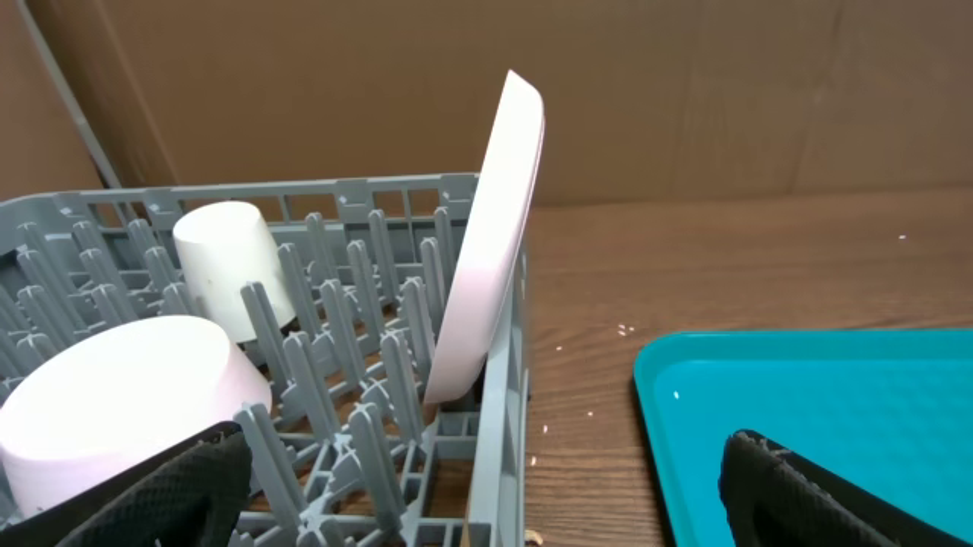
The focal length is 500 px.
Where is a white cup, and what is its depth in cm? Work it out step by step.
Location: (221, 234)
Edges: (214, 203), (252, 339)
Apparent span = sqrt((252 - 214)^2 + (339 - 203)^2) = 141 px
Actual span: about 10.4 cm
Depth = focal length * actual span / apparent span = 500 * 10.4 / 141 = 36.9 cm
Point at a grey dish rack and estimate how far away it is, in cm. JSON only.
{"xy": [99, 233], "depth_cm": 44.4}
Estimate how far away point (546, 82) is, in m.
0.54
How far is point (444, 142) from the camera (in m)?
0.58
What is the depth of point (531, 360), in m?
0.37
